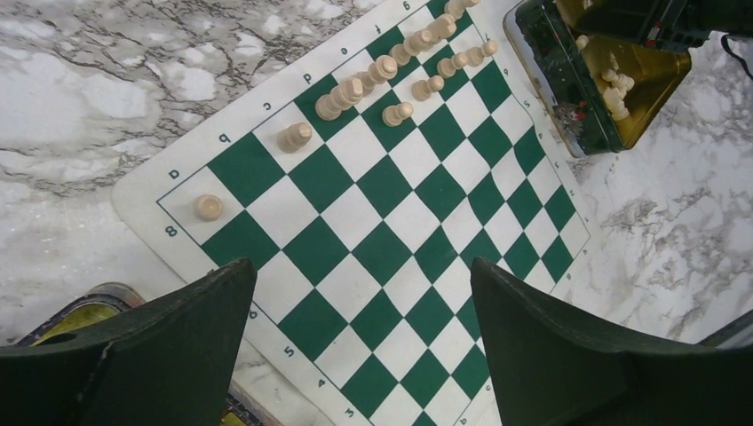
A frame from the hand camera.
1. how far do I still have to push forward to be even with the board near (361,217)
10.8 cm
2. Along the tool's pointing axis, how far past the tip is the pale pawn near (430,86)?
18.9 cm
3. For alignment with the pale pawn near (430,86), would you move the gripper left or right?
Right
